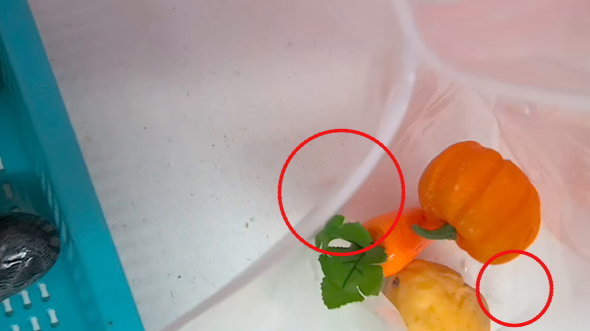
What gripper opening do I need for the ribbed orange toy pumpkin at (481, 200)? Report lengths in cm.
Approximately 8.0 cm.
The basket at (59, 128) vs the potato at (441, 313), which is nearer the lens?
The basket.
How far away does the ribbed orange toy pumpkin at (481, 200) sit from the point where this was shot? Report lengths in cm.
Approximately 26.7 cm.
